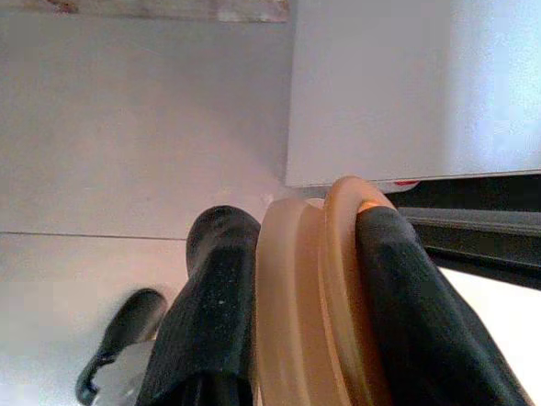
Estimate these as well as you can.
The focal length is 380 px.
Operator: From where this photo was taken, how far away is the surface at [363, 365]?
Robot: About 0.061 m from the camera.
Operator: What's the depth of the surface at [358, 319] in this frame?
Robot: I'd estimate 0.066 m.
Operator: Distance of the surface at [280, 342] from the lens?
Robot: It's 0.064 m away.
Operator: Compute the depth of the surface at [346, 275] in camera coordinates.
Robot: 0.071 m from the camera.
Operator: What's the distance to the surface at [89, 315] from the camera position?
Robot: Roughly 0.616 m.
